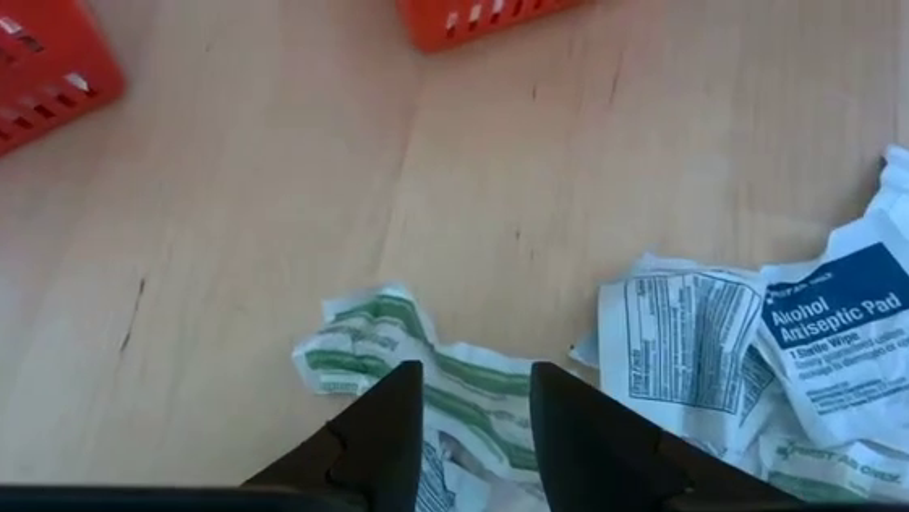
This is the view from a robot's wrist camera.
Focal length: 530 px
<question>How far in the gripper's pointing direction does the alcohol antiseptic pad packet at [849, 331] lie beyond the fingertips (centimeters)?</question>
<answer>The alcohol antiseptic pad packet at [849, 331]: 2.7 centimeters.</answer>
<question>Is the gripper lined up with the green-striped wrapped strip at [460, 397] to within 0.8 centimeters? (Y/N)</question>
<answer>N</answer>
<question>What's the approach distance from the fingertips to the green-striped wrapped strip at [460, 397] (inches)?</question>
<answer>Approximately 1.0 inches.</answer>
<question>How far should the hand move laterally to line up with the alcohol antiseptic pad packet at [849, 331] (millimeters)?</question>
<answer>103 millimeters to the right.</answer>
